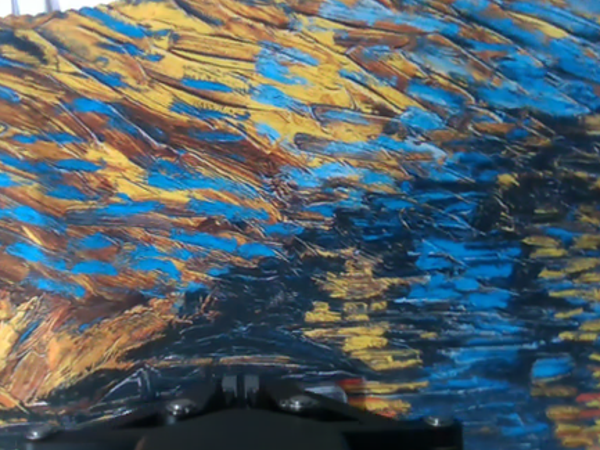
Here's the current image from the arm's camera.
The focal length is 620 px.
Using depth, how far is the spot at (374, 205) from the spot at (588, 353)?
Estimated: 14.1 centimeters.

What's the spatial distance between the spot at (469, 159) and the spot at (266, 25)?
13.0 centimeters

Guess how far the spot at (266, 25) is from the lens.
I'd say 33.0 centimeters.

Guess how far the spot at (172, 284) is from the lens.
About 33.7 centimeters from the camera.

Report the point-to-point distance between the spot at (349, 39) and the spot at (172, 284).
That's roughly 16.2 centimeters.

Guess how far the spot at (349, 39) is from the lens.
I'd estimate 33.4 centimeters.

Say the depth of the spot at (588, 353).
Its depth is about 35.5 centimeters.

